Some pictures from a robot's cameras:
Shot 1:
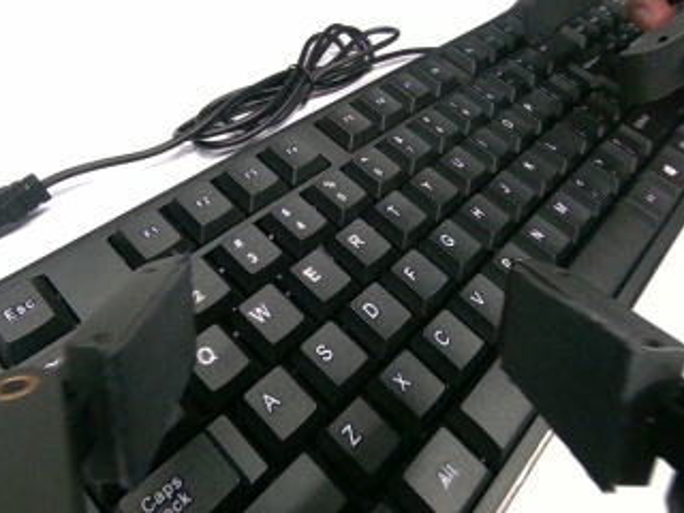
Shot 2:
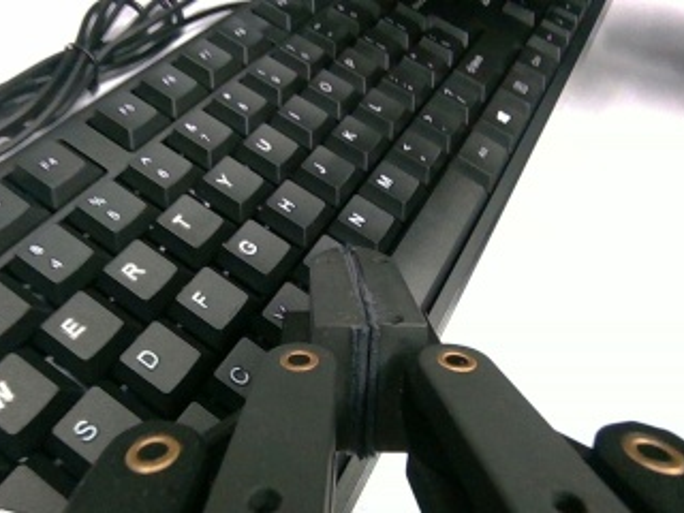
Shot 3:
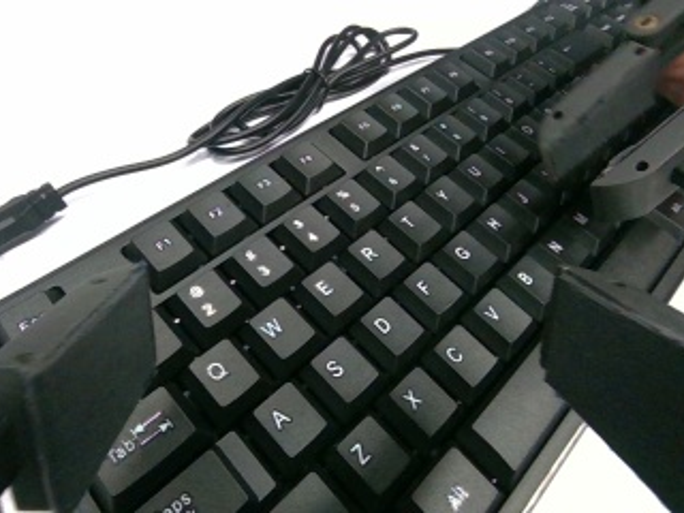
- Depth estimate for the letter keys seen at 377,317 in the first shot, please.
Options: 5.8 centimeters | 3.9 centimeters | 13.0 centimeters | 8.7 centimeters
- 13.0 centimeters
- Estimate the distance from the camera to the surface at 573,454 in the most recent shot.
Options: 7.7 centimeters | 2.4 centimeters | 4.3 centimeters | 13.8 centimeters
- 13.8 centimeters
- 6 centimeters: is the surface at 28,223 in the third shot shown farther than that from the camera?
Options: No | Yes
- Yes
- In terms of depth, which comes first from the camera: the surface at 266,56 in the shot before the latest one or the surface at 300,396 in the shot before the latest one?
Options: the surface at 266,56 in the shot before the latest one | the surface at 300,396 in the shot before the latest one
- the surface at 300,396 in the shot before the latest one
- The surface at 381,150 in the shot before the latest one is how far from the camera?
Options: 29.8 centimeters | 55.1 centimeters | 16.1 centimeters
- 16.1 centimeters
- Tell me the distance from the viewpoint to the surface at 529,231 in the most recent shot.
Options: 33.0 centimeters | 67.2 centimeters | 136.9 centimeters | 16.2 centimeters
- 16.2 centimeters
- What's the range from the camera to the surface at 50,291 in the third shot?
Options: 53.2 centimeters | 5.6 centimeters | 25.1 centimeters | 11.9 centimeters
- 11.9 centimeters
